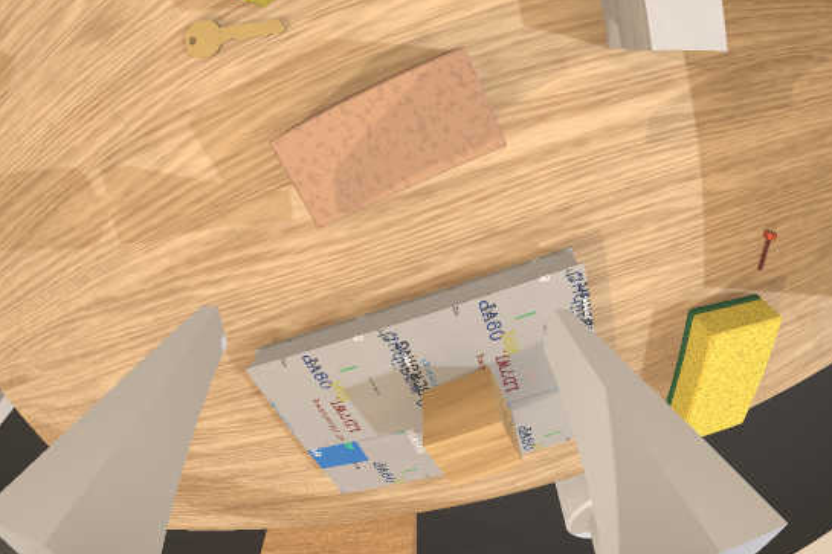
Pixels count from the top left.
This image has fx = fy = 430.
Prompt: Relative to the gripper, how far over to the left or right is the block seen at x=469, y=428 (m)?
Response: 0.04 right

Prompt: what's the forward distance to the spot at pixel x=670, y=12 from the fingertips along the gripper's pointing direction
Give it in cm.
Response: 5

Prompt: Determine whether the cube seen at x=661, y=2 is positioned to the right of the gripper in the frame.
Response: yep

